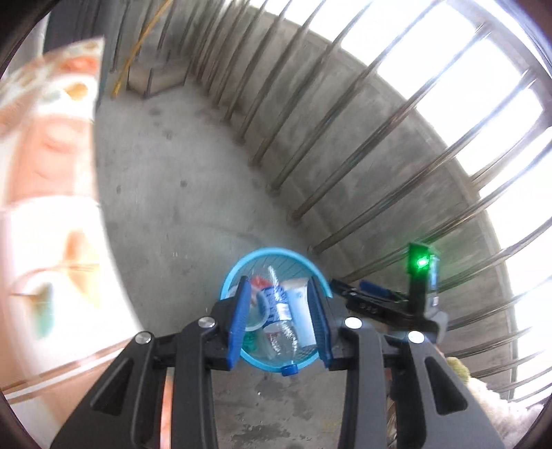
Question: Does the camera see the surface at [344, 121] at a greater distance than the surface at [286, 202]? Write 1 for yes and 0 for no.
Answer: 0

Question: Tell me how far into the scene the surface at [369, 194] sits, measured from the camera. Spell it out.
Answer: sixty-eight centimetres

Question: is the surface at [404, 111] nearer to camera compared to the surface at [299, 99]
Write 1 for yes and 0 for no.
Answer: 1

